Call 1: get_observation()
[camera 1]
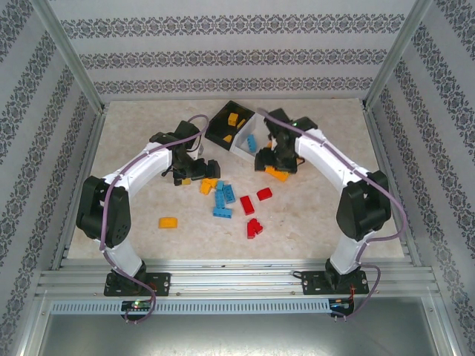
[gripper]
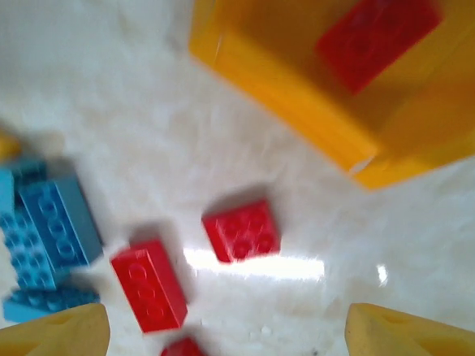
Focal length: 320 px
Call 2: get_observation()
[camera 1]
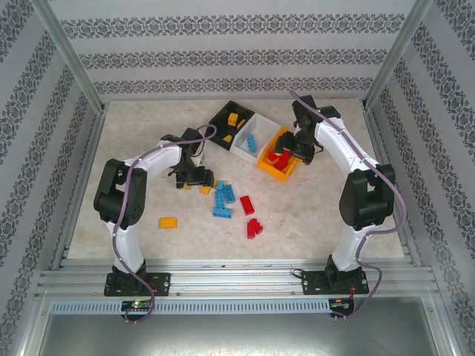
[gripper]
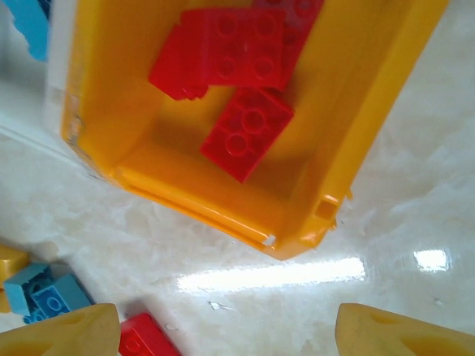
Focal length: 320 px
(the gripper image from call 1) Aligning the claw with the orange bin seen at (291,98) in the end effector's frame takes thirty millimetres right and fifty millimetres up.
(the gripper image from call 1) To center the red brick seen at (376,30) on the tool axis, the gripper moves seventy-one millimetres right and seventy-nine millimetres up.
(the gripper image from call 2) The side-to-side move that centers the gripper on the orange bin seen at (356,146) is forty-six millimetres right.
